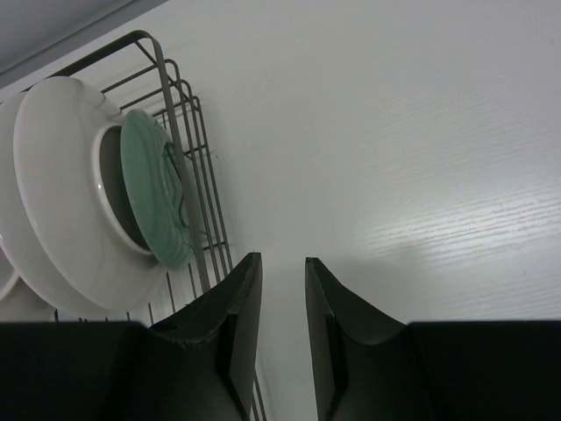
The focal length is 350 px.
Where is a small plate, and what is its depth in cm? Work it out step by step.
Position in the image: (152, 181)
Edges: (136, 109), (172, 269)
Span in pixels = sqrt((172 - 136)^2 + (269 - 109)^2) = 164 px
Actual span: about 14.1 cm
Distance = focal length * actual span / span in pixels = 350 * 14.1 / 164 = 30.1 cm
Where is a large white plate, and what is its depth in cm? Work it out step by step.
Position in the image: (65, 116)
Edges: (50, 79), (114, 309)
Span in pixels = sqrt((114 - 50)^2 + (309 - 79)^2) = 239 px
Actual span: about 17.7 cm
Distance = focal length * actual span / span in pixels = 350 * 17.7 / 239 = 25.9 cm
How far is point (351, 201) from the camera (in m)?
0.336
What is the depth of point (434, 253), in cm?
30.7
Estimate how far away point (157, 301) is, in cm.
39.2
